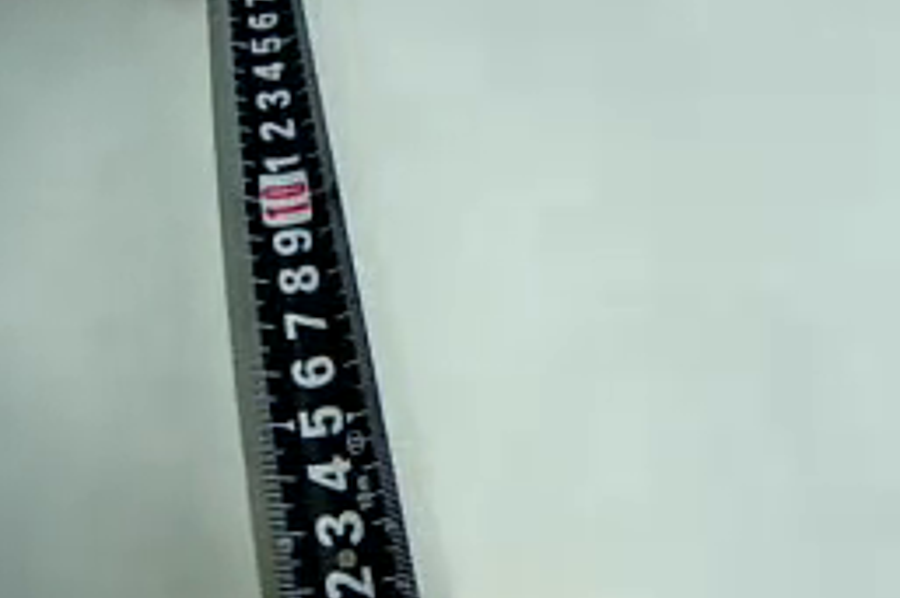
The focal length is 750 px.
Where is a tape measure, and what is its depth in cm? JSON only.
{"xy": [327, 498], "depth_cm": 12.6}
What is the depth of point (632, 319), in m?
0.154
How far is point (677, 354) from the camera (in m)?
0.149
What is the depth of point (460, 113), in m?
0.183
